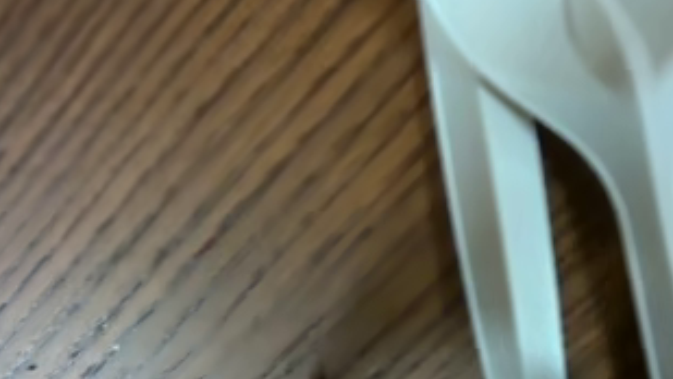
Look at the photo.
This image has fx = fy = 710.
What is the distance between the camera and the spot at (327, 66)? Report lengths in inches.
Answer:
3 in.
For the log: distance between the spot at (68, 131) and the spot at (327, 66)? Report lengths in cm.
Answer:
3 cm.
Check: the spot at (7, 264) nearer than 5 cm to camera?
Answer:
Nope.
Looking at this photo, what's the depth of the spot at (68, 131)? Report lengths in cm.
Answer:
10 cm.
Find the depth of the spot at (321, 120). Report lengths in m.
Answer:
0.09 m.
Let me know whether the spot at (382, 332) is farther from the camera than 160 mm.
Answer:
Nope.
